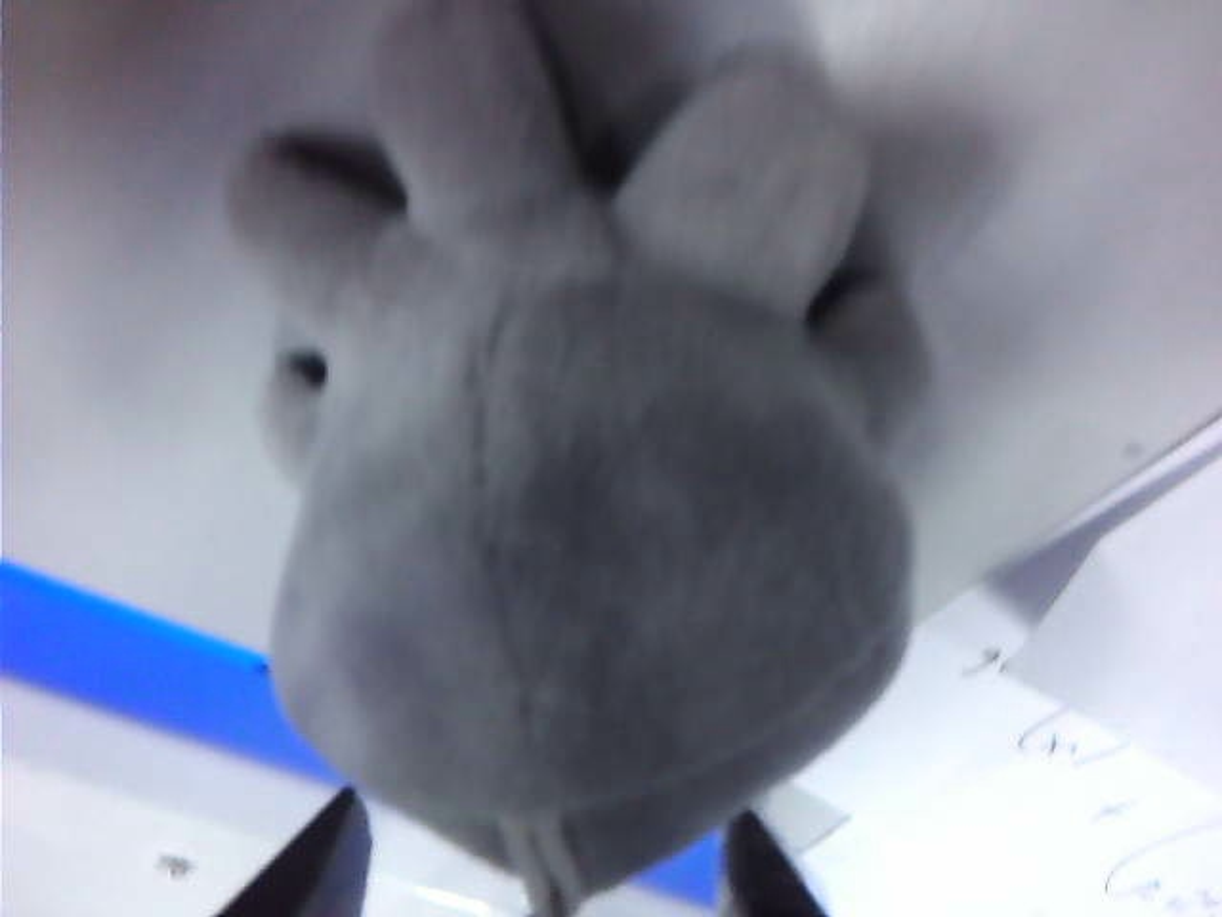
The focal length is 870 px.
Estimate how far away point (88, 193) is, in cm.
10.5
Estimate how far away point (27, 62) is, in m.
0.095
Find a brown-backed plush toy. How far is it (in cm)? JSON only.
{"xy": [592, 593], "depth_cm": 6.9}
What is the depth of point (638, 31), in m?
0.087
